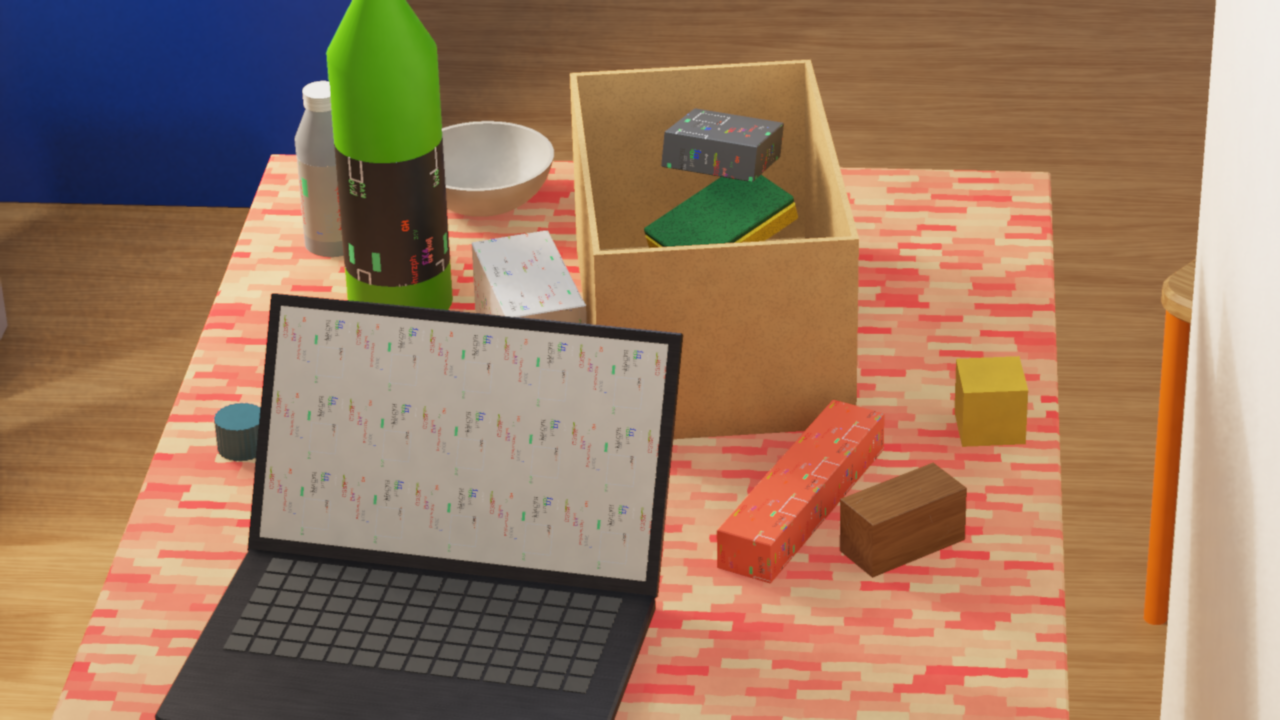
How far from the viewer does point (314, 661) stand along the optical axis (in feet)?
7.41

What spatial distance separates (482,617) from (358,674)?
105 millimetres

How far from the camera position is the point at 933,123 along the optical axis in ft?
16.23

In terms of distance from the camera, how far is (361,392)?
2358mm

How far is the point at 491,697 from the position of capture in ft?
7.28

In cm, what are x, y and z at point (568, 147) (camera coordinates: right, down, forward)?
(-10.9, -32.3, 490.8)

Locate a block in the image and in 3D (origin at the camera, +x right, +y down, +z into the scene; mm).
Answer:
(902, 519), at (190, 116, 2336)

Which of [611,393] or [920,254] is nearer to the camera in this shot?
[611,393]

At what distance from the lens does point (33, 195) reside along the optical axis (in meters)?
4.79

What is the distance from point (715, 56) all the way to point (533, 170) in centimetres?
234.2

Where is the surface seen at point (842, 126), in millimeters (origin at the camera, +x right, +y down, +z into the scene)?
(310, -358, 4944)

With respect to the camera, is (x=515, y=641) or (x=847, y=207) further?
(x=847, y=207)

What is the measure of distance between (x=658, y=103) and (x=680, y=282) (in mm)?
295

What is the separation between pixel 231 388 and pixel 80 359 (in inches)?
74.38

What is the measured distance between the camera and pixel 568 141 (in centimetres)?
492.4

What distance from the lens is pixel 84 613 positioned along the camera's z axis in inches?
154.57

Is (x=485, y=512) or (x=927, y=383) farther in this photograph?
(x=927, y=383)

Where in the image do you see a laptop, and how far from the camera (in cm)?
(443, 520), 234.6 cm

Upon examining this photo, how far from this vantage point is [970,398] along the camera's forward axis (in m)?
2.47
